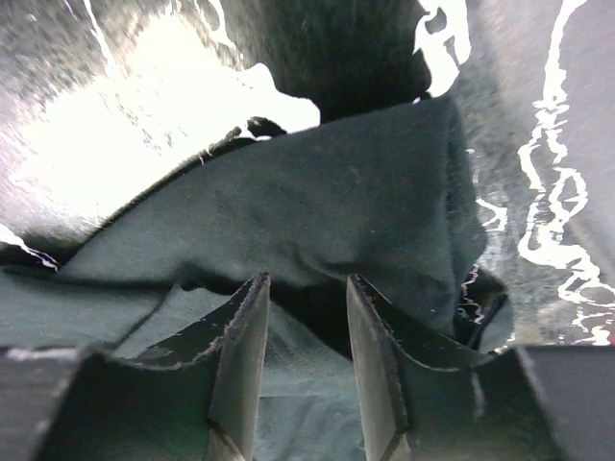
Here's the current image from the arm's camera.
(1) Given the point at x=75, y=276 and the point at x=479, y=313, return the one closer to the camera.
Solution: point at x=75, y=276
(2) Let me know the depth of the point at x=2, y=261. [centimeters] A rough figure will do. Leave out the unit.
Solution: 17
(3) Is it more than 6.7 cm from the camera to the point at x=314, y=267?
Solution: yes
